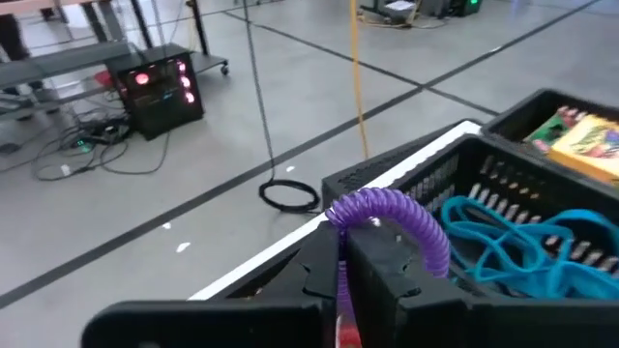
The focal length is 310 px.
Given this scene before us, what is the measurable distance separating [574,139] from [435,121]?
6.930 feet

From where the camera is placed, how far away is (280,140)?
2.067m

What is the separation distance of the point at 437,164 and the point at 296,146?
1.828m

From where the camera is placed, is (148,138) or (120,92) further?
(148,138)

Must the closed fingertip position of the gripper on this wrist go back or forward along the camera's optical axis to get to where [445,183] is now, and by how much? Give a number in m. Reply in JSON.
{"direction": "forward", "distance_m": 0.109}

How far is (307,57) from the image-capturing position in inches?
123.21

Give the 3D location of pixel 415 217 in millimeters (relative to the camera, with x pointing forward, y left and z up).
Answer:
(105, -35, -13)

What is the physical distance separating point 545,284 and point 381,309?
15.6 centimetres

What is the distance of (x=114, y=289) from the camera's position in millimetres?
1301

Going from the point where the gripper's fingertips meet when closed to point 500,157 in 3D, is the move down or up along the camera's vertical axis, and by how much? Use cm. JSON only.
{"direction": "up", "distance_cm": 3.2}

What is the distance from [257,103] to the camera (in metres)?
2.452

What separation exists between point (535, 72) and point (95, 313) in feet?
11.595

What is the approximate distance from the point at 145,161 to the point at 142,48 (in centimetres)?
96.7

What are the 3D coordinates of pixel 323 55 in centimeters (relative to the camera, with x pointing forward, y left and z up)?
(316.1, -11.6, 123.0)

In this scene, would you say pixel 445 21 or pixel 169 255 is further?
pixel 445 21

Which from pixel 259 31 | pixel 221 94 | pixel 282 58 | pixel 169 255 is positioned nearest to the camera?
pixel 169 255

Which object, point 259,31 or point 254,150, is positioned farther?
point 259,31

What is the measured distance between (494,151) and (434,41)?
12.104ft

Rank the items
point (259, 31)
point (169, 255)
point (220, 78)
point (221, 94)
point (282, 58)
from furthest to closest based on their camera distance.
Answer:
point (259, 31), point (282, 58), point (220, 78), point (221, 94), point (169, 255)

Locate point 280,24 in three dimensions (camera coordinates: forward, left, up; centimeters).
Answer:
(400.1, 41.1, 195.8)

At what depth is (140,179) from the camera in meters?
1.822

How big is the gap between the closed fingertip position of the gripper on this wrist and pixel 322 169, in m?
1.727

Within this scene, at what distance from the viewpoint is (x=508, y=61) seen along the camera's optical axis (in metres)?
2.936

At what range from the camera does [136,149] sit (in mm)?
2039

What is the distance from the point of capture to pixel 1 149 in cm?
208.7

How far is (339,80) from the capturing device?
8.896 ft

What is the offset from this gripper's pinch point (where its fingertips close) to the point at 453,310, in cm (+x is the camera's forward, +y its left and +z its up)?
(-7.0, -0.8, 0.2)
